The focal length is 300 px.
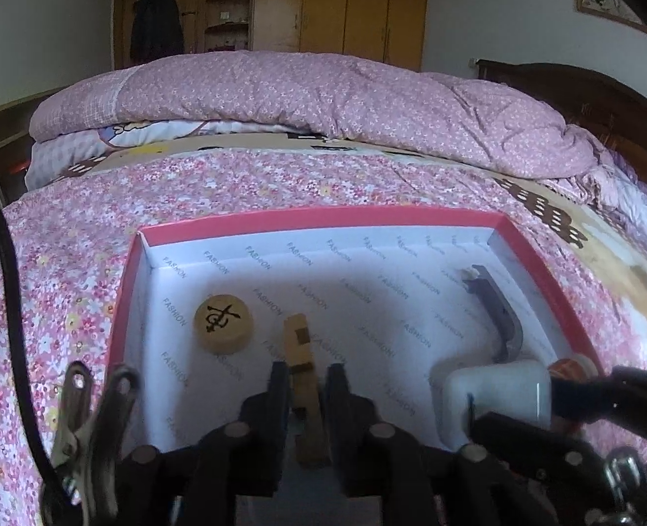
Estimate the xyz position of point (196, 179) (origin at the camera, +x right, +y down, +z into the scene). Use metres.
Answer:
(-0.146, -0.101, 0.320)

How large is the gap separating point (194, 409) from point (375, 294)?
0.123 meters

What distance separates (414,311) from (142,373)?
159mm

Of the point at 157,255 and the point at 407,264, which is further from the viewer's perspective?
the point at 407,264

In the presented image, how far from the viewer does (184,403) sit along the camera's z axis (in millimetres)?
119

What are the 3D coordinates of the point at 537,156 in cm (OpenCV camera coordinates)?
(53.8, -28.2, 58.5)

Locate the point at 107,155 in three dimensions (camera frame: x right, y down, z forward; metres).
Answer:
(-0.457, -0.247, 0.500)

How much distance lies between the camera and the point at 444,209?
21.5cm

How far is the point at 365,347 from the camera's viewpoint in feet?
0.512

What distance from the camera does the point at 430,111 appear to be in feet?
1.959

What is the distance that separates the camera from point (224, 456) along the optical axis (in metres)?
0.059

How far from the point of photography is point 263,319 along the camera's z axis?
15.9 centimetres

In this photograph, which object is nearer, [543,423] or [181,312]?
[543,423]

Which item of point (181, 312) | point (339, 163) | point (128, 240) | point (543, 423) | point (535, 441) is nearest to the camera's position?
point (535, 441)

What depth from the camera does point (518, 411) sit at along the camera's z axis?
0.104 metres

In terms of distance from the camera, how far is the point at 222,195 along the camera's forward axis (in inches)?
11.25

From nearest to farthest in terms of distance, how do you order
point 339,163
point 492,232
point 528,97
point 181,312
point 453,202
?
point 181,312 < point 492,232 < point 453,202 < point 339,163 < point 528,97

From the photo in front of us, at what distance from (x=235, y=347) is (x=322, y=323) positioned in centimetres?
4.9

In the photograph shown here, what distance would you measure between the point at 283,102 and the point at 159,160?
1.000 feet

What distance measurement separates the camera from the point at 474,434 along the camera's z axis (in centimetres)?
10.0

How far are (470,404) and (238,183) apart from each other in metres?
0.292

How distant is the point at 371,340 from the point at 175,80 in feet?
2.150

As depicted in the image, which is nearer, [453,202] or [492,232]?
[492,232]
